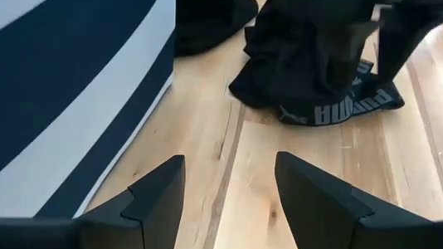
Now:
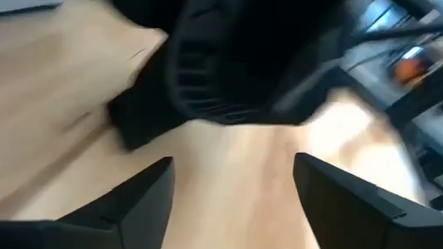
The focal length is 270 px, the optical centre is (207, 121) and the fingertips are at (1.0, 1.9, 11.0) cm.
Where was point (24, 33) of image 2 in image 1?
[169, 112]
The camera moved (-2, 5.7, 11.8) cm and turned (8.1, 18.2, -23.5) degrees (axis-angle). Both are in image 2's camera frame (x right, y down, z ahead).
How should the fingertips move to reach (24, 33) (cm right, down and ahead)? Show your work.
In image 1: (169, 112)
Lens distortion: small
With the camera's turn undone = (169, 112) rotated by (-8.1, -18.2, 23.5) degrees = (76, 116)
Parallax in y = 116 - 33 = 83 px
Pixels from centre = 116 - 121 = -5 px
Depth = (focal length × move down - pixels from centre × move ahead) / parallax = (270 × 5.7 - (-5) × 11.8) / 83 = (1539 - (-59)) / 83 = 1598 / 83 = 19.3 cm
Right of the camera ≈ -13.3 cm
Down from the camera ≈ -6.4 cm
From the fingertips = (right, down, depth) - fingertips = (-13.3, -6.4, 19.3) - (1.0, 1.9, 11.0) = (-14.3, -8.3, 8.3) cm
Would the fingertips close on that exact spot? no
